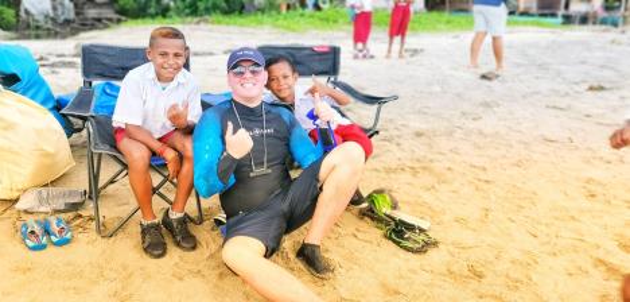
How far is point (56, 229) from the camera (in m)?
3.131
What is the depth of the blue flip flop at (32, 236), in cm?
307.2
